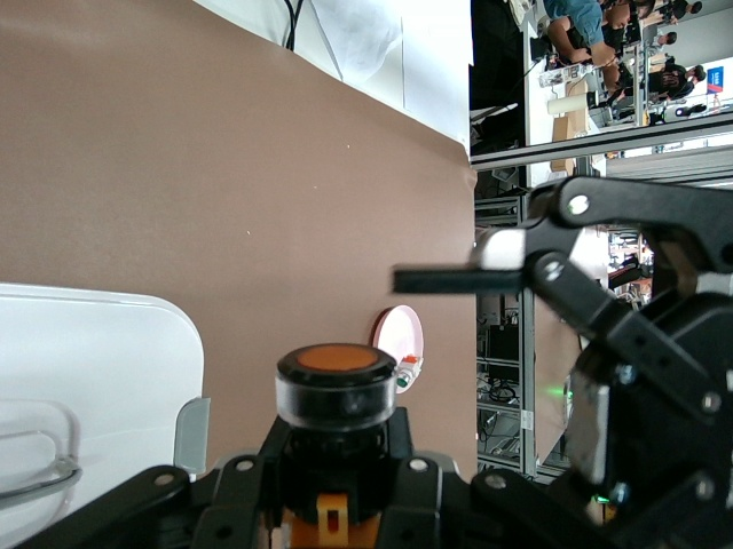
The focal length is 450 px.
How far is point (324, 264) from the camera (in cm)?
75.0
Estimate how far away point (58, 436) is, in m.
0.297
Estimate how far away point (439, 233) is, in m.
1.111
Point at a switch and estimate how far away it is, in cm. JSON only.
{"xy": [336, 363], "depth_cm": 12.9}
